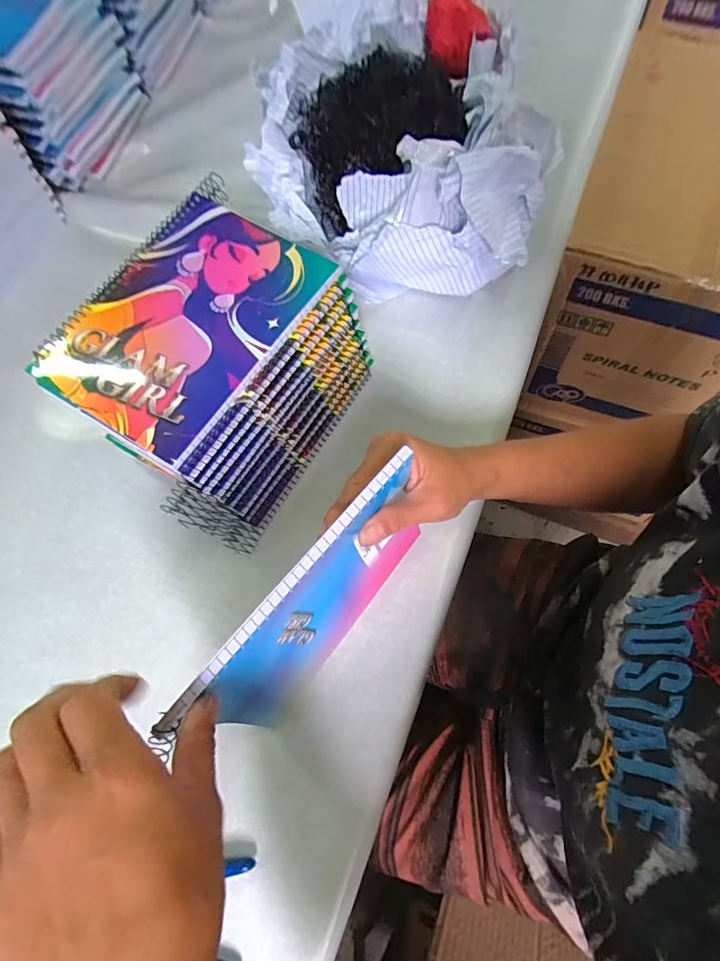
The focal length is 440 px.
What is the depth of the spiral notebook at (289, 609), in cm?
29.7
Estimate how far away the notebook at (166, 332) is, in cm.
33.1
